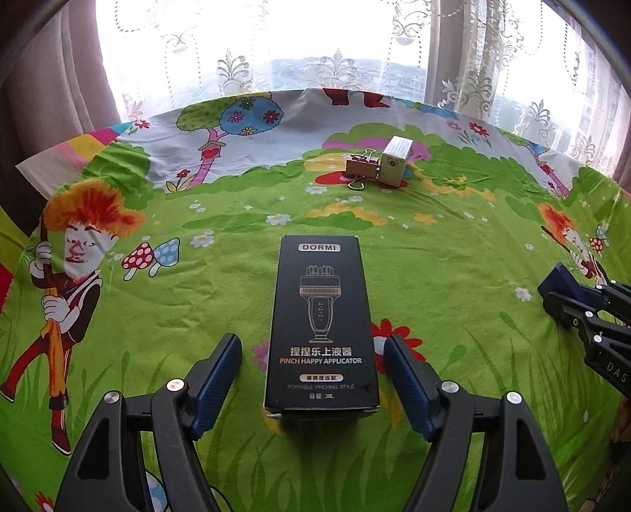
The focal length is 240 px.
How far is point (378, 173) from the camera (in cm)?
22.4
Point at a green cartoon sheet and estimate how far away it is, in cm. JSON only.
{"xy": [163, 239], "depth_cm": 18.6}
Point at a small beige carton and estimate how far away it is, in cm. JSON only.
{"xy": [397, 151], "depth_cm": 21.1}
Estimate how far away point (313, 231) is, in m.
0.182
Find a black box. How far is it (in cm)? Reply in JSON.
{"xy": [320, 368], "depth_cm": 8.3}
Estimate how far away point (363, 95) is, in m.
0.315
